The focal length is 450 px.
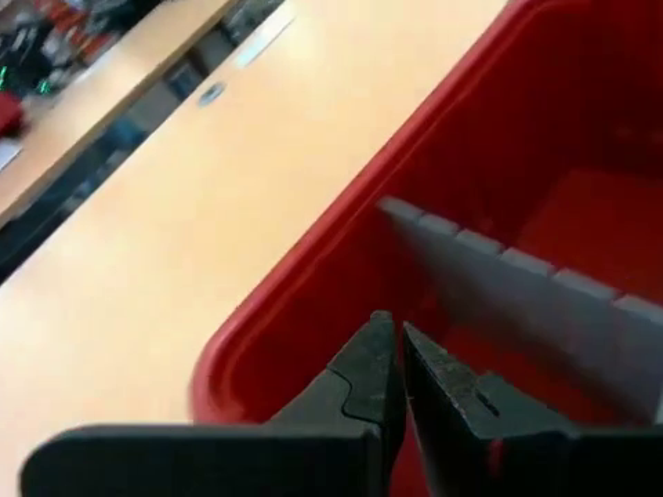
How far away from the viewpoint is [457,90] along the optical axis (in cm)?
34.8

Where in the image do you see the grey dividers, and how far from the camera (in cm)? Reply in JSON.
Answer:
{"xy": [569, 311], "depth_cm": 24.3}

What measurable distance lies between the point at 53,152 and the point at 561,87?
1.451 m

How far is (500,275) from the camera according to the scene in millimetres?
270

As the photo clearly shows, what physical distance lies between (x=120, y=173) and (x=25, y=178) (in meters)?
0.536

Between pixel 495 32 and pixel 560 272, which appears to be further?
pixel 495 32

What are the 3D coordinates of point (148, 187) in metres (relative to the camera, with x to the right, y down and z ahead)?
(-0.365, -0.123, 0.911)

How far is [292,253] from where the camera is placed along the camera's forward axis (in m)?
0.318

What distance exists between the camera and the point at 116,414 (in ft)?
1.793

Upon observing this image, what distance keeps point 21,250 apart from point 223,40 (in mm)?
1789

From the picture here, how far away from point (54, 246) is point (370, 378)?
106.3 centimetres

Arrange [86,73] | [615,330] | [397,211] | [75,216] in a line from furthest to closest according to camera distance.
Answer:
[86,73] > [75,216] > [397,211] > [615,330]

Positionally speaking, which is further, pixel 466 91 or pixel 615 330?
pixel 466 91

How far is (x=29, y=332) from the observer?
0.781m

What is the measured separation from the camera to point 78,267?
84.4cm

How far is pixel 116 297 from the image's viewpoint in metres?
0.712

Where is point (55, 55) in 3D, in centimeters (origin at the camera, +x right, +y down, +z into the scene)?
(-134.7, -94.4, 224.0)

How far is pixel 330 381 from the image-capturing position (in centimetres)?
7.1
